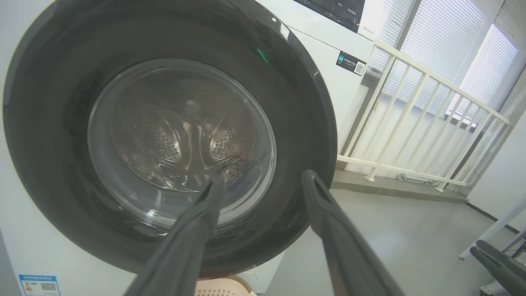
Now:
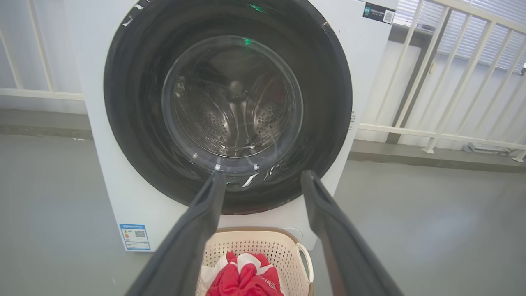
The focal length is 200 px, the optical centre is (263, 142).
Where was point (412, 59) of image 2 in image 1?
[361, 97]
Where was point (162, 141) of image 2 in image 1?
[86, 178]
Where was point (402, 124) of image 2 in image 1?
[349, 154]
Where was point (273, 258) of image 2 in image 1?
out of view
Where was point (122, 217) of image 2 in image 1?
[24, 267]
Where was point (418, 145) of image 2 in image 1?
[361, 172]
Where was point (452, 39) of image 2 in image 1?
[395, 84]
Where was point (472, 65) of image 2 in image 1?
[409, 108]
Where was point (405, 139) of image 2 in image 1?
[351, 166]
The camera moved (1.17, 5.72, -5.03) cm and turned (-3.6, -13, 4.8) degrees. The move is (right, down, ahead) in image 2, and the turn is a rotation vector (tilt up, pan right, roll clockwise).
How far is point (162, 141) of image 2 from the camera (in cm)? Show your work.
Same point in image 1: (86, 178)
Lens distortion: too large to triangulate
Depth ≈ 41.3 cm
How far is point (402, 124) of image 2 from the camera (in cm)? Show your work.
Same point in image 1: (349, 154)
Lens distortion: small
Without the rotation = (349, 154) rotated by (3.6, 13, -4.8) degrees = (410, 132)
Parallax in x = 410 - 402 = 8 px, too small to triangulate
Depth ≈ 151.1 cm
